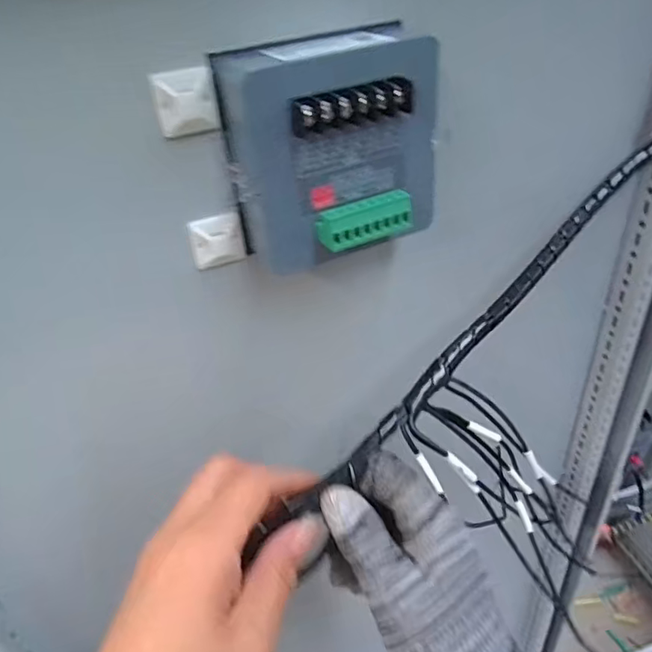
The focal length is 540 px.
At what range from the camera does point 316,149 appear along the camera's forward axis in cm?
22.9

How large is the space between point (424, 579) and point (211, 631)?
0.323 ft

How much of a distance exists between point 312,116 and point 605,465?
499 millimetres

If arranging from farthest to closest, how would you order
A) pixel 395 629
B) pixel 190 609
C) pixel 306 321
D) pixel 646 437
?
pixel 646 437, pixel 306 321, pixel 395 629, pixel 190 609

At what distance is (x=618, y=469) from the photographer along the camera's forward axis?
56.0 cm

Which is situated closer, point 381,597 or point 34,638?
point 381,597

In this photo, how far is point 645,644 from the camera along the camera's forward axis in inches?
49.30

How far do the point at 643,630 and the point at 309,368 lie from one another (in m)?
1.413

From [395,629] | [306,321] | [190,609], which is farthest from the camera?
[306,321]

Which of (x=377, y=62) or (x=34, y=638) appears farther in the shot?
(x=34, y=638)

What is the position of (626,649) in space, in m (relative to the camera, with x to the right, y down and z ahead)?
(0.702, 0.754, 1.251)

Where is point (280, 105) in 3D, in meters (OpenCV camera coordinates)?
(-0.018, -0.088, 0.214)

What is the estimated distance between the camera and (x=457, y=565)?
0.253 metres

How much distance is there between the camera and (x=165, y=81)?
214 mm

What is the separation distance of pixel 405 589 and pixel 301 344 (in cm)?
14.8

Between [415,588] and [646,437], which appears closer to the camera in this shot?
[415,588]

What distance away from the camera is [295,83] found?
0.702 feet

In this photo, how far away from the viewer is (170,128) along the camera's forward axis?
22.6cm

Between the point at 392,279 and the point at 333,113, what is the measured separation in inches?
5.13

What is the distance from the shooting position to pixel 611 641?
1.277 m

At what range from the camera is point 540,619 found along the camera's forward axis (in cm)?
72.5

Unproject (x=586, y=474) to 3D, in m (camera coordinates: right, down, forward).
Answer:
(0.265, 0.151, 0.547)
